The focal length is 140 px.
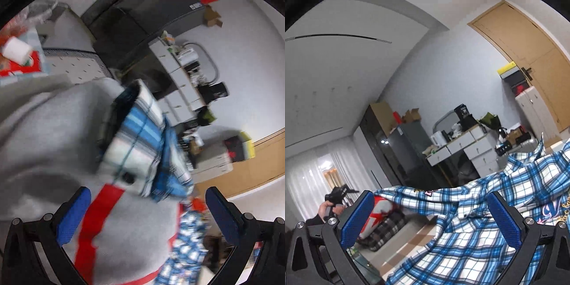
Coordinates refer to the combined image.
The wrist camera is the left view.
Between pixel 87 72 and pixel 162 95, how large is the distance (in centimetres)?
82.1

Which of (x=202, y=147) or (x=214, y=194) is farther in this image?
(x=202, y=147)

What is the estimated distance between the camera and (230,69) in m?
1.267

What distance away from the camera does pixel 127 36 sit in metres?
1.136

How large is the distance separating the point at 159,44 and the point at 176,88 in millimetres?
506

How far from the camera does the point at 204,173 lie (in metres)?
1.475

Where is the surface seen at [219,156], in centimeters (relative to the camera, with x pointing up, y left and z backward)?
(-14.6, -85.1, -133.0)

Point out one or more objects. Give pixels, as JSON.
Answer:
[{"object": "sleeve cuff", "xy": [141, 140]}, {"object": "toilet roll", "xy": [17, 50]}]

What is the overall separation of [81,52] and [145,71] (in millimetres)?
837

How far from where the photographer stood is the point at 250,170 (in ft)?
5.253

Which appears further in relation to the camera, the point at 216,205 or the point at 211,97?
the point at 211,97

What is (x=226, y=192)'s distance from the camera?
6.200 feet

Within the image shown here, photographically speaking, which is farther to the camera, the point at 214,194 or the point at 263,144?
the point at 263,144

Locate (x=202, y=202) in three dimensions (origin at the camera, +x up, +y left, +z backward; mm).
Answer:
(-903, -905, -1758)

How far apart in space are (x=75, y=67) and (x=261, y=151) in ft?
8.509

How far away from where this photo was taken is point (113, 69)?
1.461 m

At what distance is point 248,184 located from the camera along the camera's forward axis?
1.672 meters

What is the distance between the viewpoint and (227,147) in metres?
1.414
